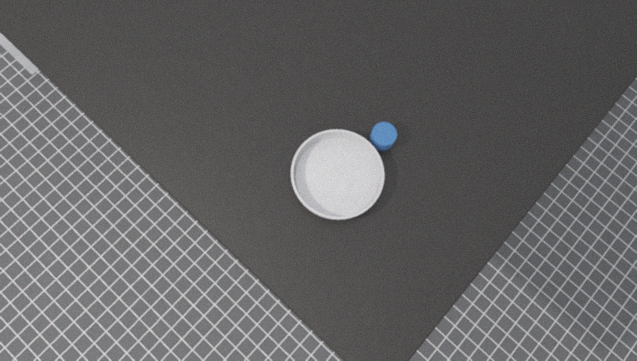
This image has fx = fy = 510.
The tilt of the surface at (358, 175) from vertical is 90°.
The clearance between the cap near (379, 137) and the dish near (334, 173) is 0.7 centimeters.
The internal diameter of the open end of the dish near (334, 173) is 11.8 centimeters.
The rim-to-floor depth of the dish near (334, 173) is 1.6 centimeters.
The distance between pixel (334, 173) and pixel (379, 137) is 7.8 centimeters.
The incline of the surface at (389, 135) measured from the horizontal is 0°.
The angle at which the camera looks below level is 73°.
